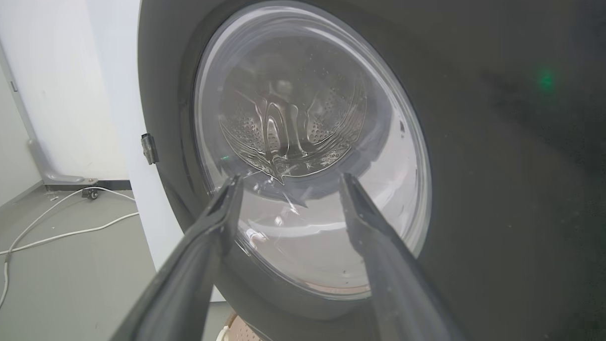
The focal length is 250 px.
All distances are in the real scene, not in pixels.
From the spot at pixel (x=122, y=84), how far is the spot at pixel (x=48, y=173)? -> The actual distance between the spot at pixel (x=122, y=84) and the spot at pixel (x=48, y=173) is close to 104.8 cm.
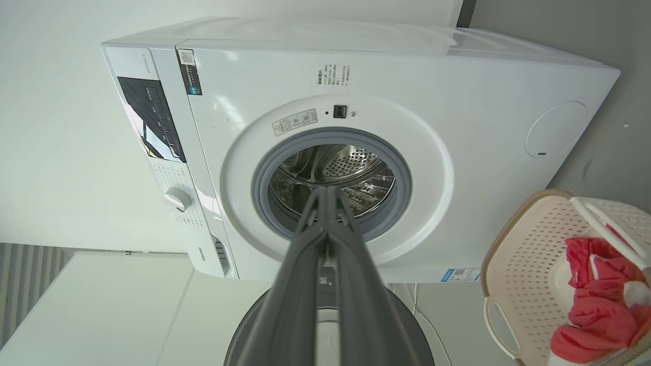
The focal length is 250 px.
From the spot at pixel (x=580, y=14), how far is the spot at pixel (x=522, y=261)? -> The actual distance between the spot at pixel (x=580, y=14) and the spot at pixel (x=522, y=261) is close to 52.4 cm.
